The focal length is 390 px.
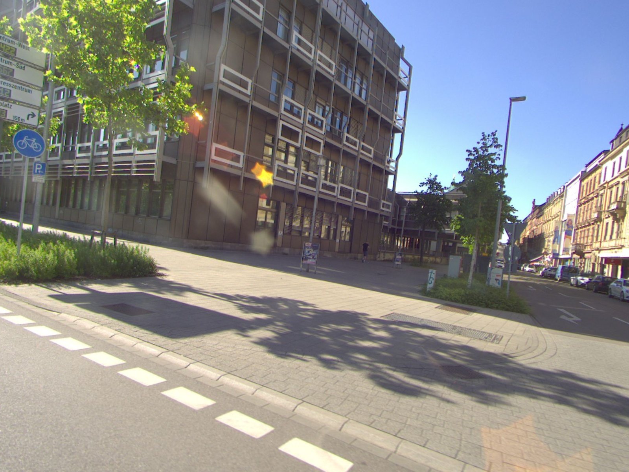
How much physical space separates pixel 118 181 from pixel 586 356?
2508cm

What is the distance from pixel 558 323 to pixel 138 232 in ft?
69.0

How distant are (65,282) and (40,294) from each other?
1449 millimetres

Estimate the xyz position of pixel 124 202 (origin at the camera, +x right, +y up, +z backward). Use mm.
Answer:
(-12902, 2185, -26094)

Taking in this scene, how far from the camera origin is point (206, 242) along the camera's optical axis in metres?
21.9

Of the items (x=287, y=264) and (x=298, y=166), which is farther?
(x=298, y=166)

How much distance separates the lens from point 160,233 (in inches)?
834

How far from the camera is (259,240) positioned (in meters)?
25.4

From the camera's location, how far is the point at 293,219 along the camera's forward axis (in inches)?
1107

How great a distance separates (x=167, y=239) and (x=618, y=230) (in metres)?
45.4

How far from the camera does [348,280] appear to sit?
15.8m

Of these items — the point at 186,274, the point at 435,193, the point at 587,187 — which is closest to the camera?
the point at 186,274

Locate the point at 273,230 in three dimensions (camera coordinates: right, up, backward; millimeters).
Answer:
(-2892, 364, -26957)

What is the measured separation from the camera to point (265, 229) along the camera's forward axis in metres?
25.9

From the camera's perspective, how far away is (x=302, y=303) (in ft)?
30.5

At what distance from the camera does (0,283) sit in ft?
25.4

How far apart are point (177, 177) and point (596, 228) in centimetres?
5174

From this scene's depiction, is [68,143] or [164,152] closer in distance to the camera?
[164,152]

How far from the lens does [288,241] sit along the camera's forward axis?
27616 mm

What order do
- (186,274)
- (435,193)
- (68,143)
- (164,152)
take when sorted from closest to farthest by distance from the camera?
1. (186,274)
2. (164,152)
3. (68,143)
4. (435,193)

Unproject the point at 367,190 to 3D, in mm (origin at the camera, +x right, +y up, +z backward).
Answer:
(4659, 3792, -34319)

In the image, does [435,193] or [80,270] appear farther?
[435,193]

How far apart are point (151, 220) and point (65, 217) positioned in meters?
11.5
